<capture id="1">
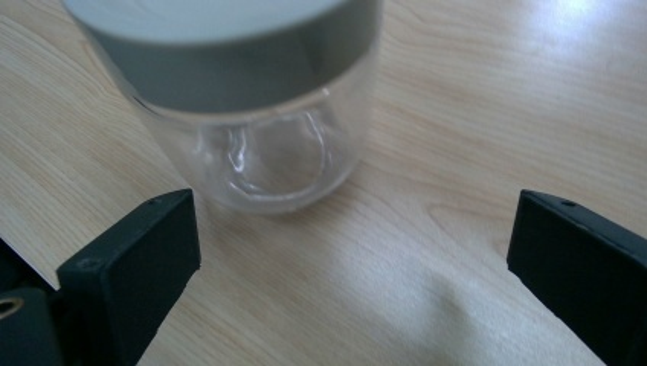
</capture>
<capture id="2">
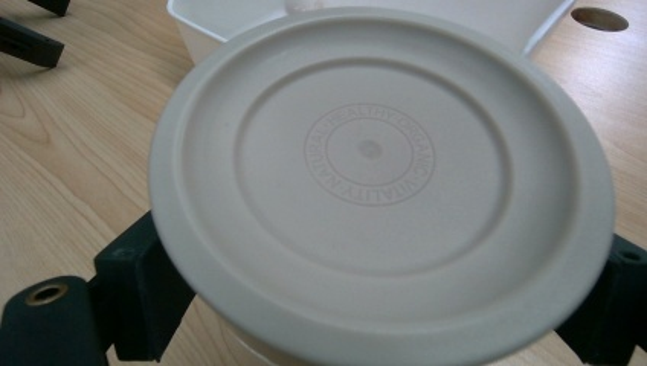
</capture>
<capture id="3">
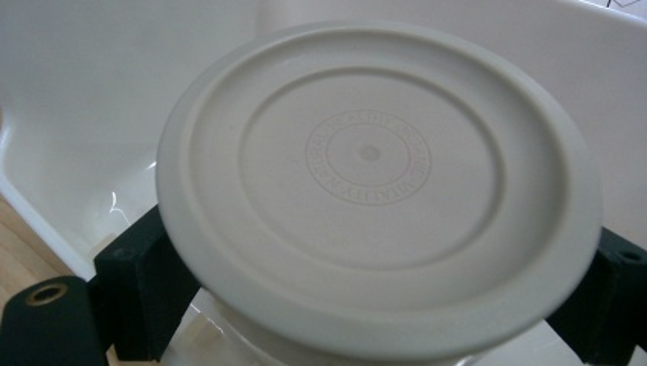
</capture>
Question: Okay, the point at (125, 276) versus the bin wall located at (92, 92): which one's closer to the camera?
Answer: the point at (125, 276)

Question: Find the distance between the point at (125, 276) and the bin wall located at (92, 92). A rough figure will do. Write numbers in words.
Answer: ten centimetres

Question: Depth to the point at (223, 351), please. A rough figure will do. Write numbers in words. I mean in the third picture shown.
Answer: twelve centimetres

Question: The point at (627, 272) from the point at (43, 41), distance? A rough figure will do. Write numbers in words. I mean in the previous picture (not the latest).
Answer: thirty-five centimetres

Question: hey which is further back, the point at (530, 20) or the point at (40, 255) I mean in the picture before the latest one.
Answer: the point at (530, 20)

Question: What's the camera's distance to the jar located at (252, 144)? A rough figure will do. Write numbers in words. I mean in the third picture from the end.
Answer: sixteen centimetres

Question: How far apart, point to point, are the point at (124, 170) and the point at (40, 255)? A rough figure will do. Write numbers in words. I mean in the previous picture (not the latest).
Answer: six centimetres

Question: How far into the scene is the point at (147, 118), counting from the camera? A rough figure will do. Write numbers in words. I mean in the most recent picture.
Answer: fifteen centimetres

